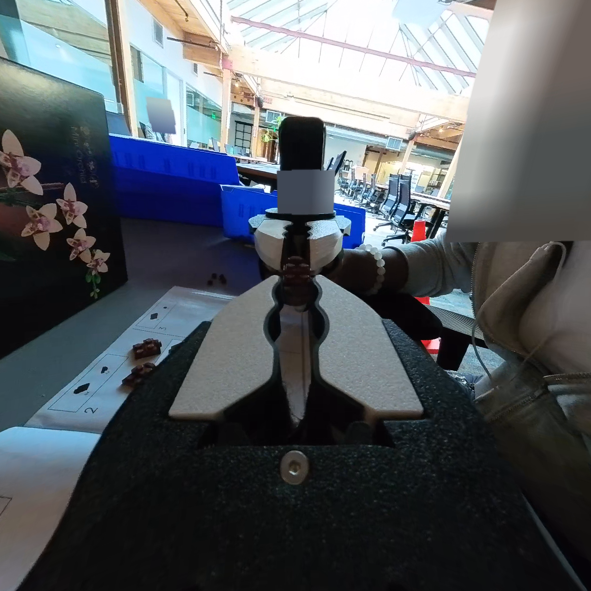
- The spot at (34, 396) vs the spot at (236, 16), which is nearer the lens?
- the spot at (34, 396)
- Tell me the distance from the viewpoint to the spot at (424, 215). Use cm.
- 402.3 centimeters
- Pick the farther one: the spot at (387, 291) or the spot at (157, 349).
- the spot at (387, 291)
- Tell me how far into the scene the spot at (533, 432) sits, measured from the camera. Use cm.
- 23.7 centimeters
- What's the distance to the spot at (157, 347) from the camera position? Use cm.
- 21.4 centimeters
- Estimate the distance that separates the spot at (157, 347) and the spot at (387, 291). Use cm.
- 30.8 centimeters
